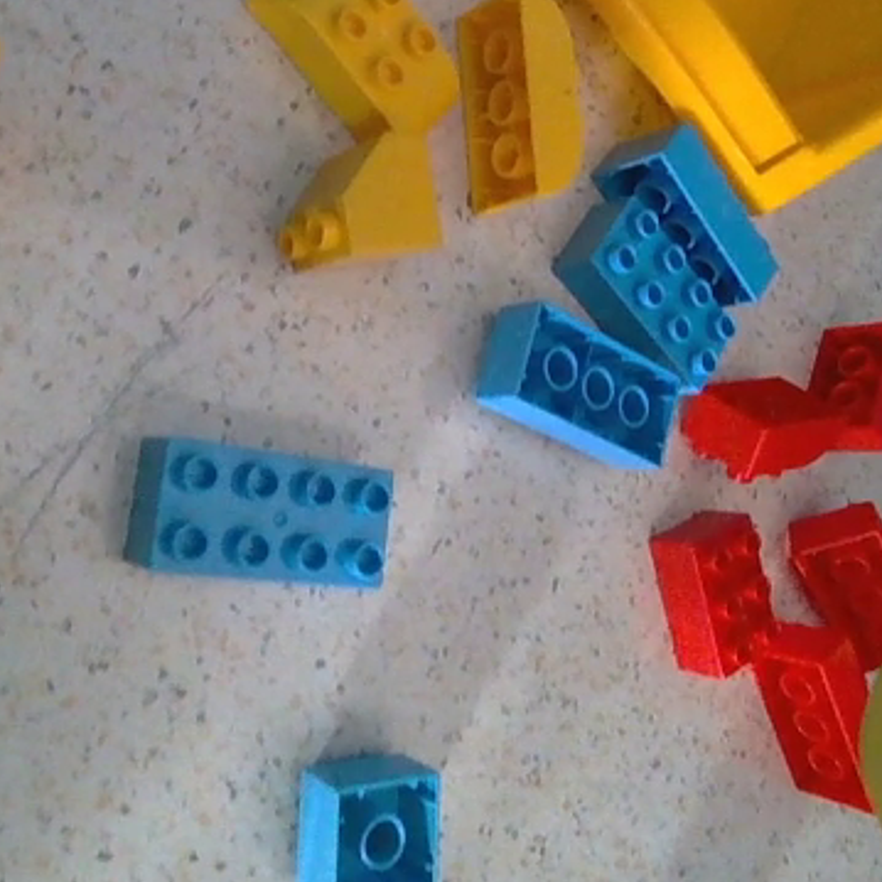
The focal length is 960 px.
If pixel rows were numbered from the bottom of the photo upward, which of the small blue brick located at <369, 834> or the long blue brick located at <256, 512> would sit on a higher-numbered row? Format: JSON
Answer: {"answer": "the long blue brick"}
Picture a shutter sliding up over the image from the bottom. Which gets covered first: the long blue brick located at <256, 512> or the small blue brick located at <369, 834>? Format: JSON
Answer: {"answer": "the small blue brick"}
